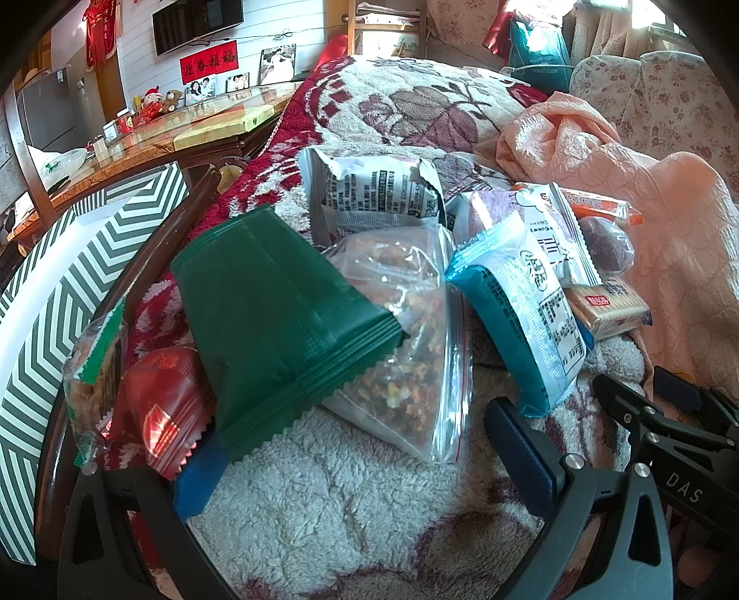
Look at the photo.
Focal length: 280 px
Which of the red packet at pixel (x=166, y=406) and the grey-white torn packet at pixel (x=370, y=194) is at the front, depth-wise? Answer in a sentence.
Checking the red packet at pixel (x=166, y=406) against the grey-white torn packet at pixel (x=370, y=194), the one with less depth is the red packet.

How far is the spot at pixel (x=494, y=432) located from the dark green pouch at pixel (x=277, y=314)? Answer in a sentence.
The direct distance between the spot at pixel (x=494, y=432) and the dark green pouch at pixel (x=277, y=314) works out to 88 millimetres.

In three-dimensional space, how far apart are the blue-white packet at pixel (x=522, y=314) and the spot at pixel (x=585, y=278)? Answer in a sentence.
The blue-white packet at pixel (x=522, y=314) and the spot at pixel (x=585, y=278) sit about 67 millimetres from each other.

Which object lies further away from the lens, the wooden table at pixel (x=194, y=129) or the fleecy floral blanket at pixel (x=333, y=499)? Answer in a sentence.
Seen from the camera, of the wooden table at pixel (x=194, y=129) and the fleecy floral blanket at pixel (x=333, y=499) the further one is the wooden table.

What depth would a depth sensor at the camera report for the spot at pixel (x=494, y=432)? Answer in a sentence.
The spot at pixel (x=494, y=432) is at a depth of 94 millimetres.

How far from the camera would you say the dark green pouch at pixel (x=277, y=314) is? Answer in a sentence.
The camera is separated from the dark green pouch at pixel (x=277, y=314) by 70 millimetres.

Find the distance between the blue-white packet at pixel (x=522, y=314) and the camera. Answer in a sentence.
The range from the camera to the blue-white packet at pixel (x=522, y=314) is 88 millimetres.

